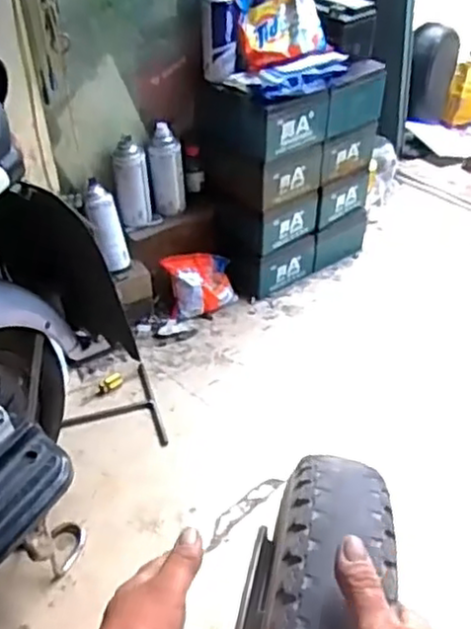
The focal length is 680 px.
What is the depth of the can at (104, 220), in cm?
123.3
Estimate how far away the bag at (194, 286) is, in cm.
136.0
